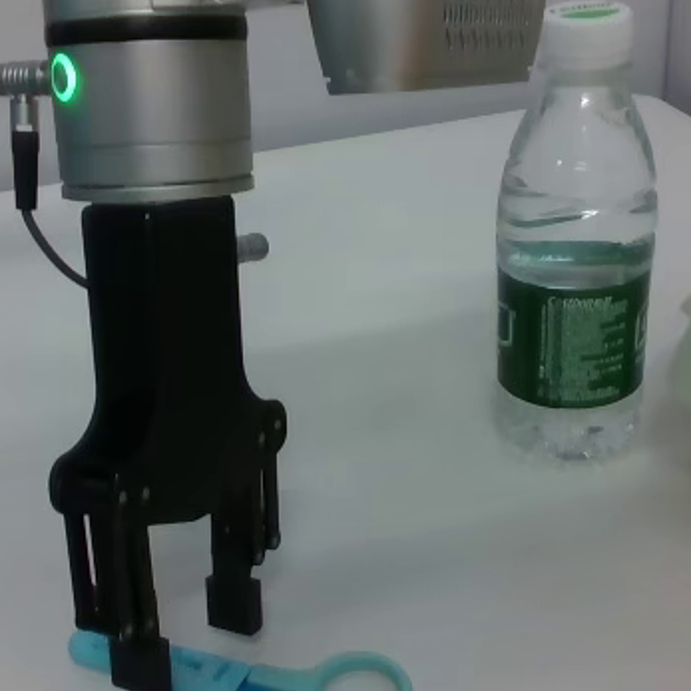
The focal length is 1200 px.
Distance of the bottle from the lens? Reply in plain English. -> Seen from the camera, the bottle lies at a depth of 0.449 metres.
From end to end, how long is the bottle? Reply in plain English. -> The object referred to as the bottle is roughly 0.181 metres long.
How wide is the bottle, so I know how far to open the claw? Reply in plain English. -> The bottle has a width of 0.058 metres.
